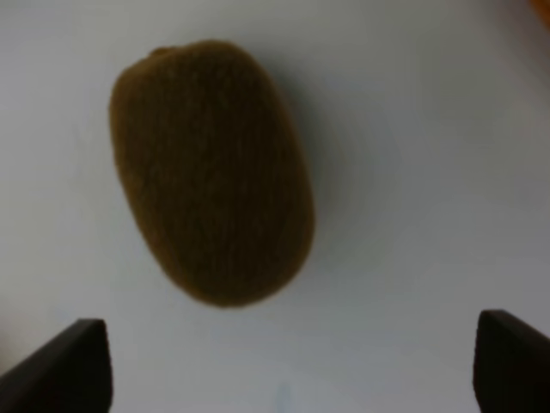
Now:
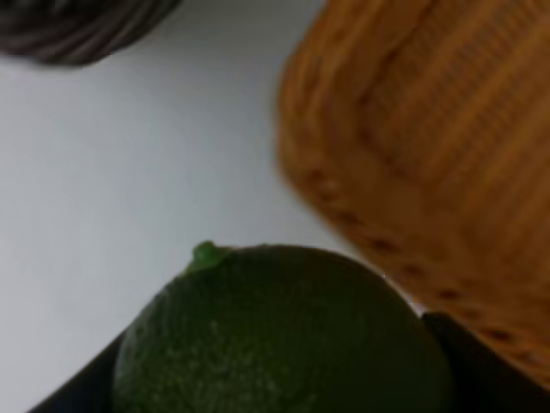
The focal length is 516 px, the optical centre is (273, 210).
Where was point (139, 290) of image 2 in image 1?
out of view
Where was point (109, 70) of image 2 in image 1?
out of view
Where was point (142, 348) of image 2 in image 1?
on the gripper
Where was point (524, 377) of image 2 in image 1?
on the gripper
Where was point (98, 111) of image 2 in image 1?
out of view
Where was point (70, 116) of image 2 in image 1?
out of view
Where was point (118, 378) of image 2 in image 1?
on the gripper
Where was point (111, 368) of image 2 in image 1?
on the gripper
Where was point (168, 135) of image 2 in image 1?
out of view
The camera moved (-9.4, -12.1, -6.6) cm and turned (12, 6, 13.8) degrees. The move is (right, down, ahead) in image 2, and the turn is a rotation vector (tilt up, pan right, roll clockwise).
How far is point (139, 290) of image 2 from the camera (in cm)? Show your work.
Same point in image 1: out of view, so can't triangulate
Depth ≈ 22.4 cm
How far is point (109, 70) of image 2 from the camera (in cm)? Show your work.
Same point in image 1: out of view, so can't triangulate
Depth ≈ 22.1 cm
